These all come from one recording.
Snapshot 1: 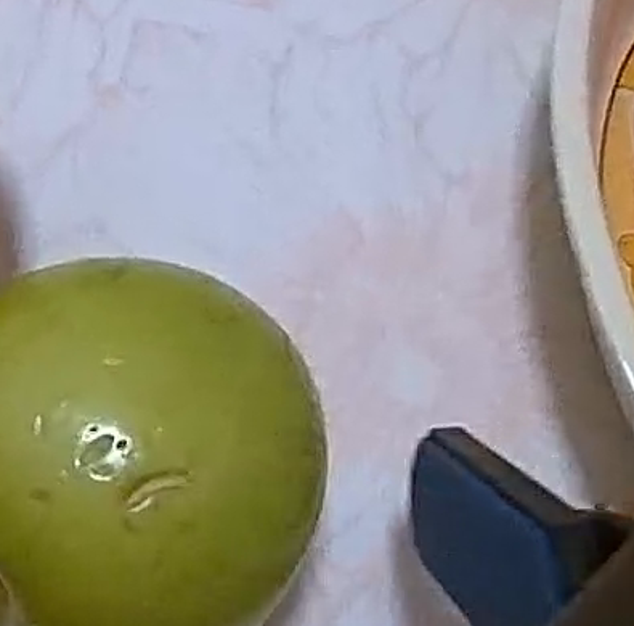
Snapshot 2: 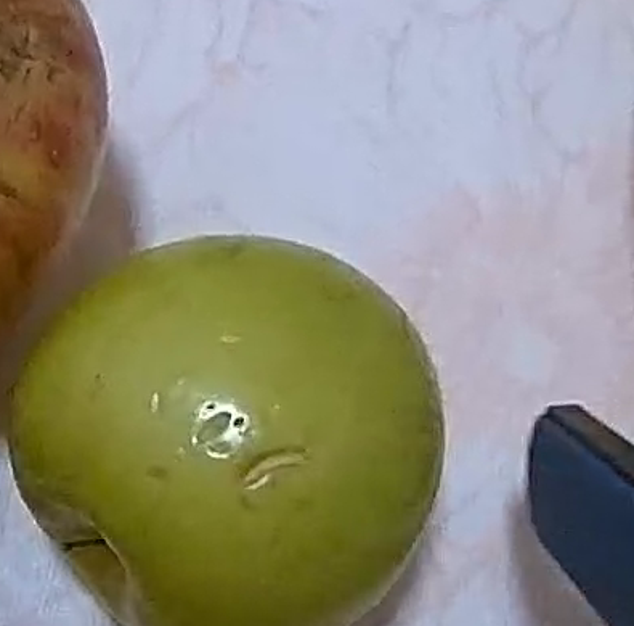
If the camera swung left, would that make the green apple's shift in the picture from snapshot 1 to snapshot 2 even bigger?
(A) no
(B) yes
B
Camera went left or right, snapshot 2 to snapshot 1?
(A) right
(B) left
A
